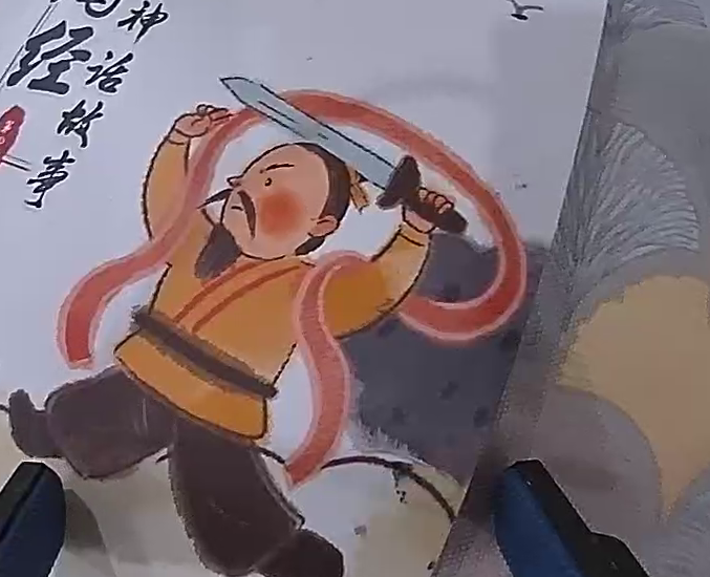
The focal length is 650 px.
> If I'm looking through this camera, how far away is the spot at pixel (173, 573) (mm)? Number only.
102
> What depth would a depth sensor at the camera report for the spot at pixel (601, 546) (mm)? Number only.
84
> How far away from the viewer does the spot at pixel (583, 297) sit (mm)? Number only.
119
